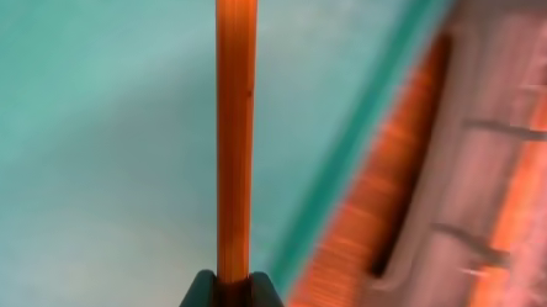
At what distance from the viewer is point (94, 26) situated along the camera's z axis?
0.210 m

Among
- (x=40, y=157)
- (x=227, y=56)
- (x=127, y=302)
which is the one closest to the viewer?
(x=227, y=56)

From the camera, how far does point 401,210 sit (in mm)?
250

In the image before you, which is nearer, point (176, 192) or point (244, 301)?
point (244, 301)

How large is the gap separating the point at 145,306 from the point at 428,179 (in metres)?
0.191

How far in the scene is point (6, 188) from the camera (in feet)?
0.729

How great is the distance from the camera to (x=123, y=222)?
0.234 metres

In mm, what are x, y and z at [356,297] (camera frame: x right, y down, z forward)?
(52, 91, 261)

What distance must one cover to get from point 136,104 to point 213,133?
0.048 m

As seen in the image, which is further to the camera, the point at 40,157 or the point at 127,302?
the point at 127,302

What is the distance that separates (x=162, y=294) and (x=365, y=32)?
0.198 m

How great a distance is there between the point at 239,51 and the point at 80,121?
187 mm

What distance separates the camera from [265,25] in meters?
0.222

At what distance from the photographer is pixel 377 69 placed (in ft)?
0.766

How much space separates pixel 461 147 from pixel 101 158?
208 millimetres

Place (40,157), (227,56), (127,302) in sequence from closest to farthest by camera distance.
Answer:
(227,56) → (40,157) → (127,302)

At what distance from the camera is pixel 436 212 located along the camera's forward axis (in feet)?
0.822

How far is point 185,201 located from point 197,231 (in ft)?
0.066

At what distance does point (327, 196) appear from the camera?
24.4cm

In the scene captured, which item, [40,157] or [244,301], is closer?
[244,301]

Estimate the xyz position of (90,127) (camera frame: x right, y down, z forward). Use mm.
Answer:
(-106, -15, 221)

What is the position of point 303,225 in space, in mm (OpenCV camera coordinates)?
(17, 43, 246)

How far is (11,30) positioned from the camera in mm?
206
